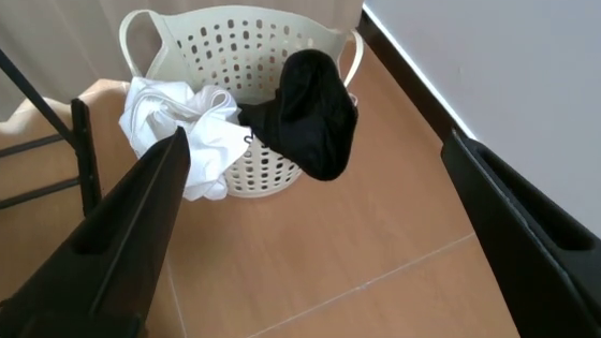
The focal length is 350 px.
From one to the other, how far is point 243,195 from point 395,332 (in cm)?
47.6

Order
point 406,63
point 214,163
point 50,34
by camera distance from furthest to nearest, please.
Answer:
point 406,63, point 50,34, point 214,163

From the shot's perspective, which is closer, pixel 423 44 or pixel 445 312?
pixel 445 312

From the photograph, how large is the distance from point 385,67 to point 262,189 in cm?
66.1

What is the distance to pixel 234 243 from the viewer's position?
861 mm

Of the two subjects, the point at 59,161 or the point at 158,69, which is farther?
the point at 59,161

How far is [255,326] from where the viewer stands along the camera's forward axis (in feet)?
2.52

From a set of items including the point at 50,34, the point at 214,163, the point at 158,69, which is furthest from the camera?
the point at 50,34

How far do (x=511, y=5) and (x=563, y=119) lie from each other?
26.1 cm

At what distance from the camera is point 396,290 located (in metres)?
0.84

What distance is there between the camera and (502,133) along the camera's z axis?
34.19 inches

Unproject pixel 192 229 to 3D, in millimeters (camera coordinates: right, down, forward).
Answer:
(-270, 151, 873)

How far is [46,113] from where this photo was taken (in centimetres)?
77.3

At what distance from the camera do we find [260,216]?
902 millimetres

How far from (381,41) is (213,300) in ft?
3.14

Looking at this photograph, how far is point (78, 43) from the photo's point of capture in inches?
37.20

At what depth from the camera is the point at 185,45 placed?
0.81 m

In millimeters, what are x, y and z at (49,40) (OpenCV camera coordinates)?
(-648, -333, 871)

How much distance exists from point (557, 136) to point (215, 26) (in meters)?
0.80

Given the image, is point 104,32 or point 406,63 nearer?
point 104,32

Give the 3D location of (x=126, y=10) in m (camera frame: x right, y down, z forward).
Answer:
(-0.455, -0.415, 0.885)

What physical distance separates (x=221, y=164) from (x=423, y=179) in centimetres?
61.5

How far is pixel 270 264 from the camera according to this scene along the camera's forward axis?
0.84 m
